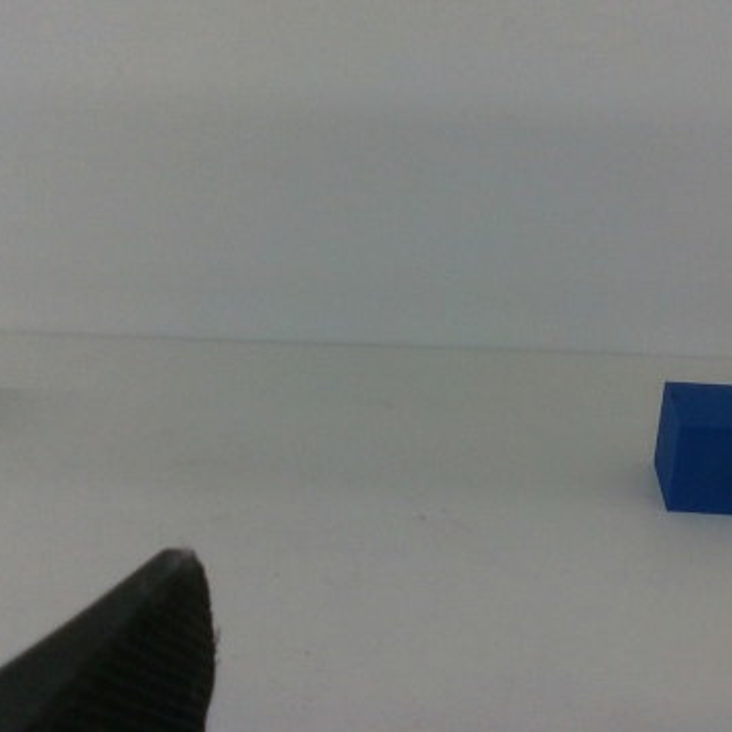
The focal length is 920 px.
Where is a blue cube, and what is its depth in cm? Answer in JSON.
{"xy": [718, 425], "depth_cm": 46.3}
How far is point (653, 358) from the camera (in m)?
0.68
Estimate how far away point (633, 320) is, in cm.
68.5
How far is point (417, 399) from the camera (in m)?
0.60
